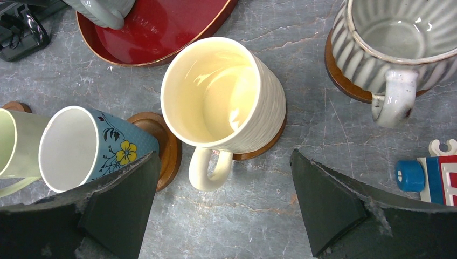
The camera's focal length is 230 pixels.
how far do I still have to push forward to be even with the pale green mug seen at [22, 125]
9.8 cm from the fingertips.
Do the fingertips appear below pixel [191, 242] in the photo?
Nope.
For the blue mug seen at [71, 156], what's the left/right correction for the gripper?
Roughly 16.2 cm left.
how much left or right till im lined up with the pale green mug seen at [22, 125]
Approximately 24.5 cm left.
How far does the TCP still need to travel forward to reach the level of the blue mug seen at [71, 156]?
5.1 cm.
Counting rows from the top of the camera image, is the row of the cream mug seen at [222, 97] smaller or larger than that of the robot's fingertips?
The row number is smaller for the cream mug seen at [222, 97].
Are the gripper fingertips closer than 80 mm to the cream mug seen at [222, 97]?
Nope
